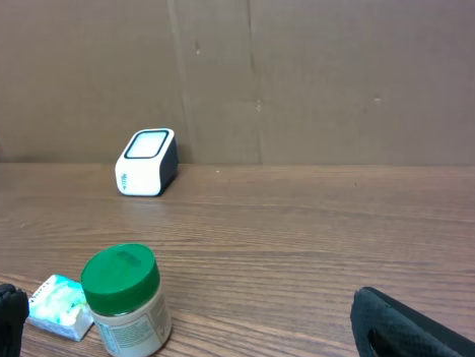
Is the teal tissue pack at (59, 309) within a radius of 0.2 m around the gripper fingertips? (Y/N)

N

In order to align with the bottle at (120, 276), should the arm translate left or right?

Left

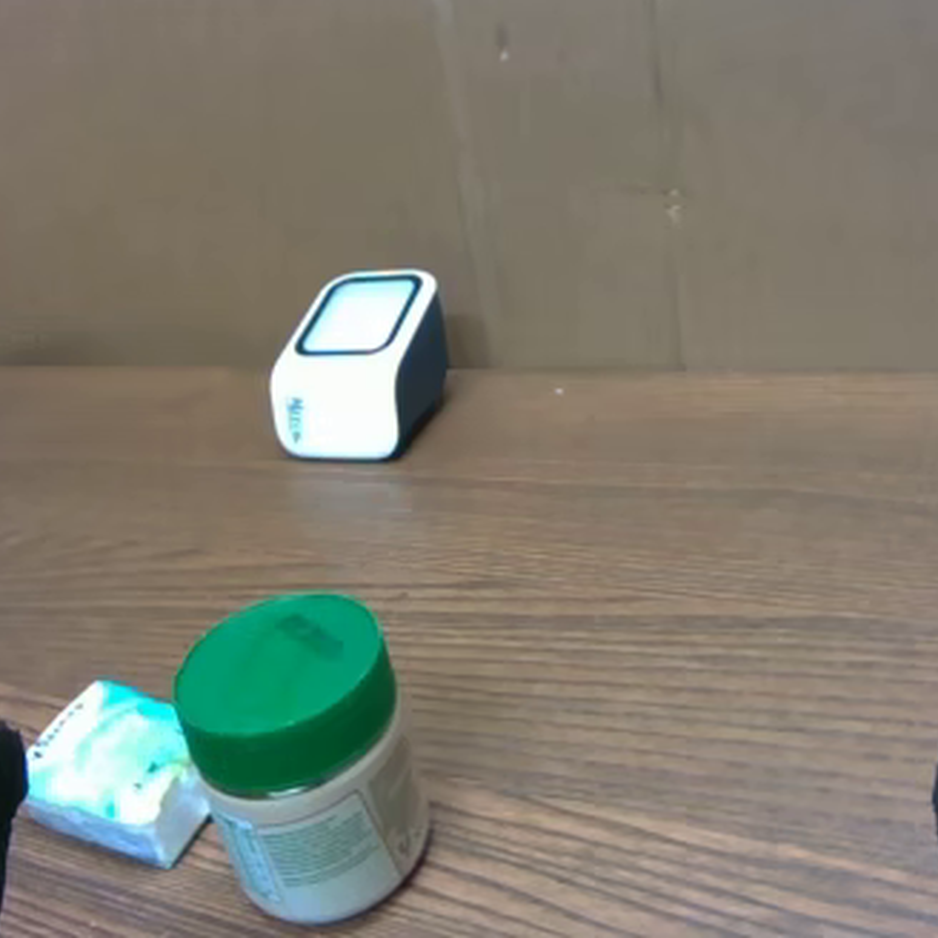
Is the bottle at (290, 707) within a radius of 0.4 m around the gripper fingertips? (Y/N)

Y

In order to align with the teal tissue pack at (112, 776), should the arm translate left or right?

Left

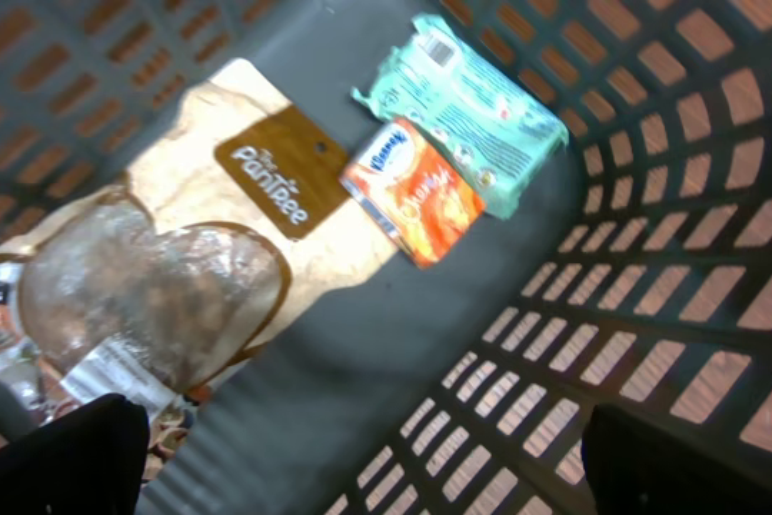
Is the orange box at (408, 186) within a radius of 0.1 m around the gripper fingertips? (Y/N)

N

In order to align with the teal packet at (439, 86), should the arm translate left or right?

Right

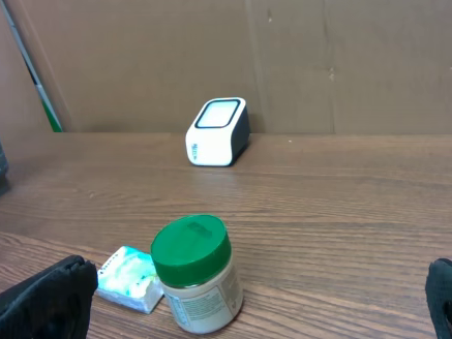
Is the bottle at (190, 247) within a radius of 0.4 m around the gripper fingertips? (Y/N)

Y

